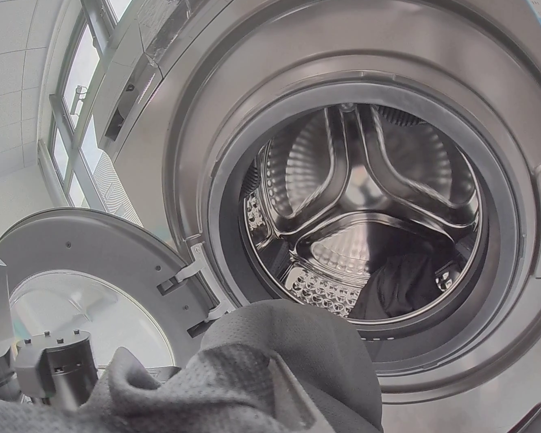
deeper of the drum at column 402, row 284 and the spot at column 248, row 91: The drum at column 402, row 284
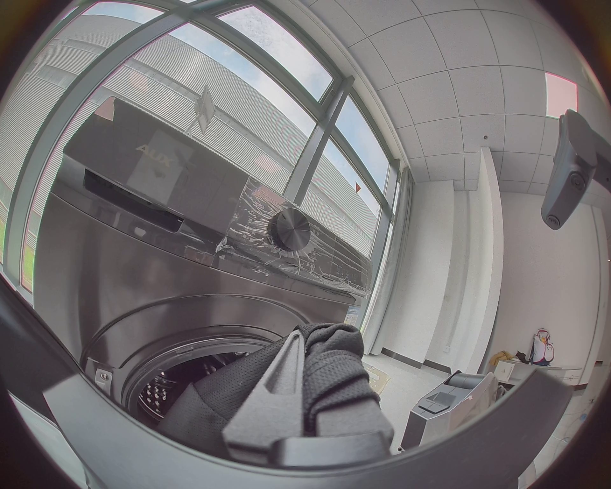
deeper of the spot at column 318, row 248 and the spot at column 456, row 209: The spot at column 456, row 209
